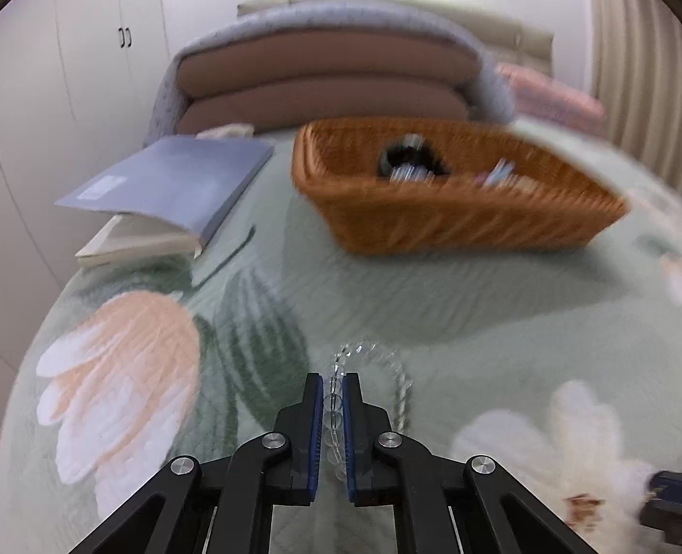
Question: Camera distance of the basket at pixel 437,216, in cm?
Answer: 16.8 centimetres

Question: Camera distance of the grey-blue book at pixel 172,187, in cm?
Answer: 25.1 centimetres

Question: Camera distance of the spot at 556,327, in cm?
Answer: 15.2 centimetres

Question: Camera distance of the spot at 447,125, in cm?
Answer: 28.5 centimetres

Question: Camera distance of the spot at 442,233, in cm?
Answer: 18.4 centimetres

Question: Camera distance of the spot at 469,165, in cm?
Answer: 30.3 centimetres

